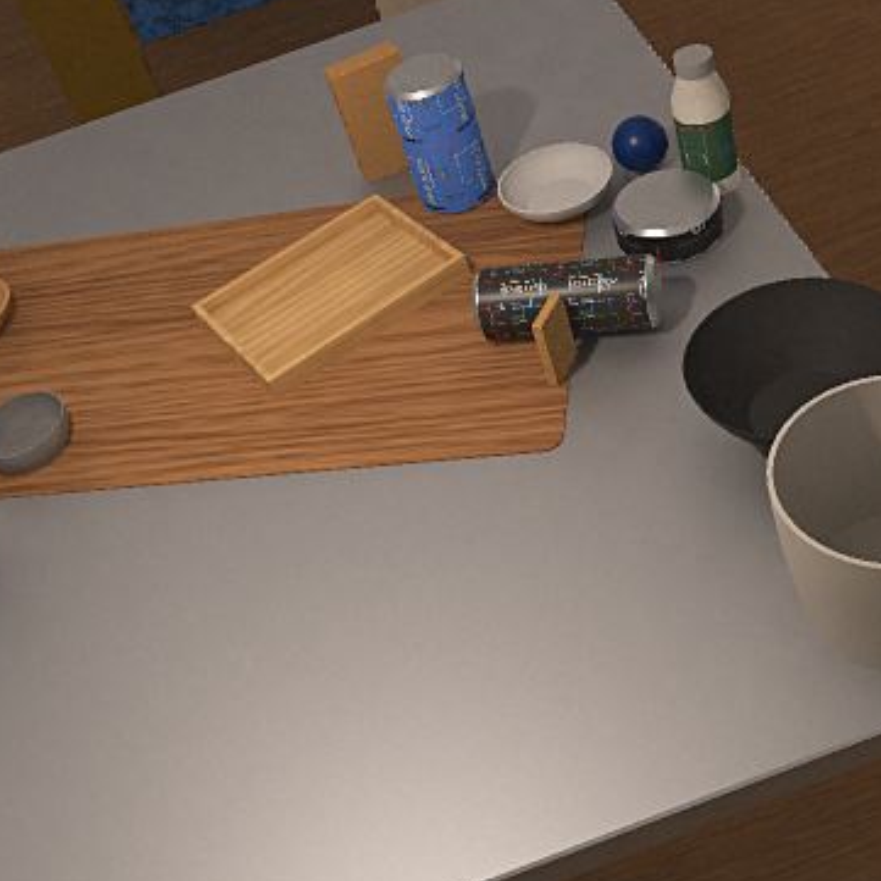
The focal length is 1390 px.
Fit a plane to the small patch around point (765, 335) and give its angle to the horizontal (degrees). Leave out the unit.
53
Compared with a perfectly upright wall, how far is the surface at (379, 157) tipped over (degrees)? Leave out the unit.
0
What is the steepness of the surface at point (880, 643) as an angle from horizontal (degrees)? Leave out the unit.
83
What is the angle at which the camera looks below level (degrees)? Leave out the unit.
43
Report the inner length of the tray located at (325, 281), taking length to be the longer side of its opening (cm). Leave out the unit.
17
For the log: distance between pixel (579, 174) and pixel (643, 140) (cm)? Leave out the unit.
7
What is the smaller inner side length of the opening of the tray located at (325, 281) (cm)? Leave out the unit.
13
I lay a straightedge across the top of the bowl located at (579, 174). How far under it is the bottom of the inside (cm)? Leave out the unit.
2
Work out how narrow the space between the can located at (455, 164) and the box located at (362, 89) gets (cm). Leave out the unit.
4
